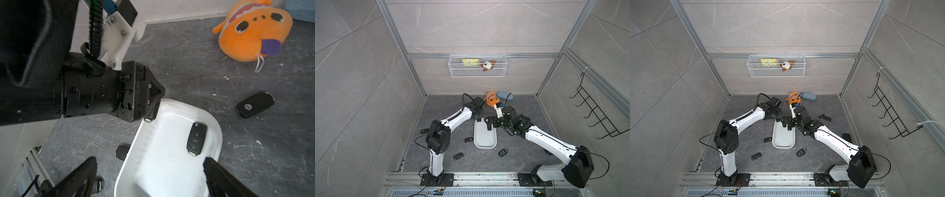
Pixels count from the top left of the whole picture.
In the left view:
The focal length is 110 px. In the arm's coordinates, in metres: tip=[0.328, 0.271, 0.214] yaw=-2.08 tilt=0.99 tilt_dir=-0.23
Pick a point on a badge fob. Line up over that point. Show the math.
Badge fob: at (254, 104)
Going straight down, the gripper lands at: (184, 159)
Error right in the picture ≈ 0.159 m
Error up in the picture ≈ 0.098 m
Picture right, in the arm's axes = (cos(yaw), sin(yaw)) = (cos(-2.08), sin(-2.08)) = (-0.487, -0.873)
Picture up, in the arm's axes = (-sin(yaw), cos(yaw)) = (0.873, -0.487)
Move = error right × picture right + error up × picture up = 0.159 × (-0.487, -0.873) + 0.098 × (0.873, -0.487) = (0.008, -0.187) m
Target = tip + move = (0.328, 0.271) + (0.008, -0.187) = (0.336, 0.084) m
Length of the move = √(0.008² + (-0.187)²) = 0.187 m
Already lined up (within 0.02 m)? 0.187 ≥ 0.02, so no
